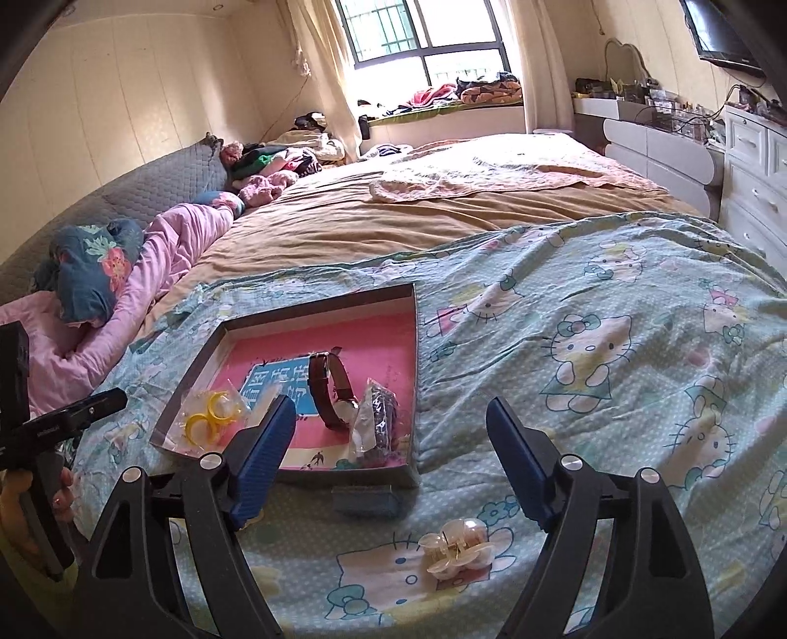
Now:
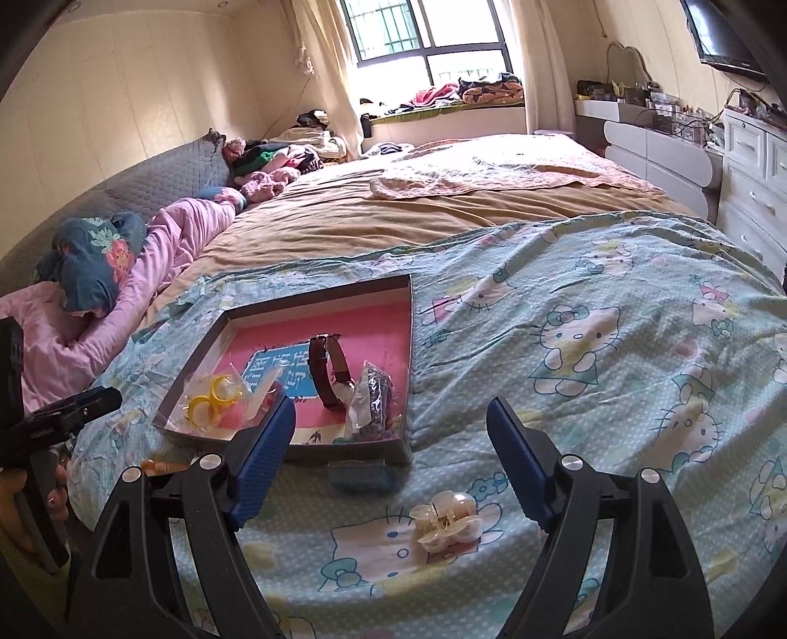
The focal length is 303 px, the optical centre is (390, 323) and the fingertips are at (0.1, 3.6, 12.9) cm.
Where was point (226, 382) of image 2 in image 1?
[224, 399]
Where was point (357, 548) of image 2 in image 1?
[363, 574]
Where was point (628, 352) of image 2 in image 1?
[641, 363]
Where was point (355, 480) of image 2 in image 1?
[360, 507]
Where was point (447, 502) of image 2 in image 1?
[457, 530]
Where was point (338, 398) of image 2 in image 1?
[340, 418]
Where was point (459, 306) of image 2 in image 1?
[466, 317]
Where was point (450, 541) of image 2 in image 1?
[461, 569]
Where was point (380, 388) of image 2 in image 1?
[385, 409]
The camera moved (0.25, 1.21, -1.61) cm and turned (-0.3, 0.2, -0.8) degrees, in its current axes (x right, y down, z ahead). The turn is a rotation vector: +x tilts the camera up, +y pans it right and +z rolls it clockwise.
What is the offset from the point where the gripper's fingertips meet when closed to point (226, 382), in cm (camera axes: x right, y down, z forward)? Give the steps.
In image 1: (224, 399)
Lens distortion: too large to triangulate
Depth: about 30.3 cm
Right of the camera: about -18.7 cm
Down from the camera: about 6.7 cm
From the fingertips = (right, down, depth) - fingertips = (-18.7, 6.7, 30.3) - (0.1, 3.6, 12.9) = (-18.8, 3.1, 17.4) cm
Between the fingers? no
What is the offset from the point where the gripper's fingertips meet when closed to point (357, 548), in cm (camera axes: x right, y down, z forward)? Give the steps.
In image 1: (363, 574)
Lens distortion: too large to triangulate
Depth: about 17.1 cm
Right of the camera: about -2.4 cm
Down from the camera: about 16.1 cm
From the fingertips = (right, down, depth) - fingertips = (-2.4, 16.1, 17.1) - (0.1, 3.6, 12.9) = (-2.5, 12.5, 4.2) cm
Between the fingers? no
